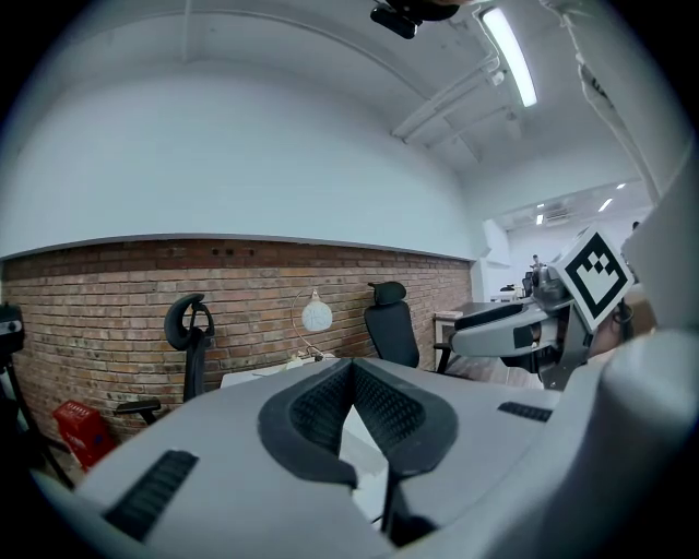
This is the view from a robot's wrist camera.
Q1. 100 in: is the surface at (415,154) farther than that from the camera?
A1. No

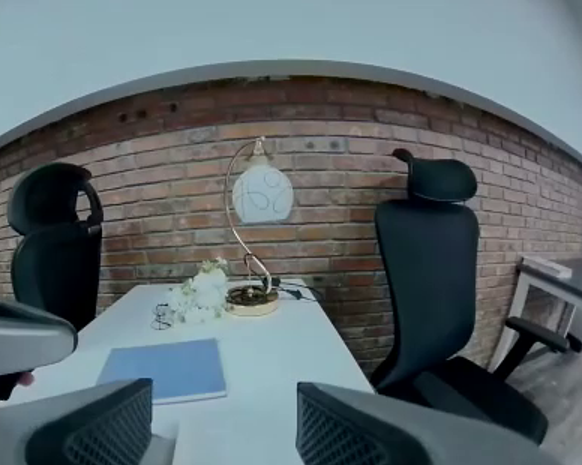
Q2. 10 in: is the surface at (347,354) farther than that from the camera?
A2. Yes

